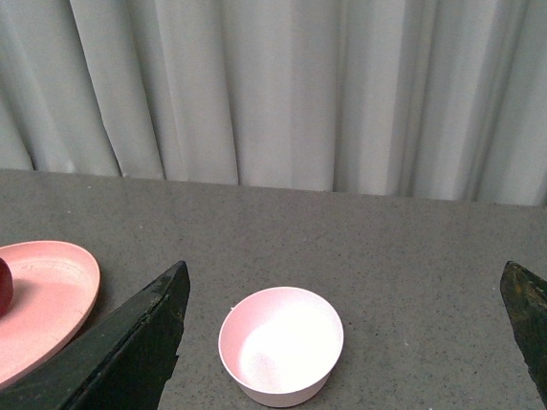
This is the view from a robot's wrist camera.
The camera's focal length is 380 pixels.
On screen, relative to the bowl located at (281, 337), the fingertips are higher.
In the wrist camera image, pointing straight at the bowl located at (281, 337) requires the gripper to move down.
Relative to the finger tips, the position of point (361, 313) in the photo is lower.
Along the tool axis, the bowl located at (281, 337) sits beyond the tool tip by 205 mm.
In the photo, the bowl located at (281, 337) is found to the left of the gripper.
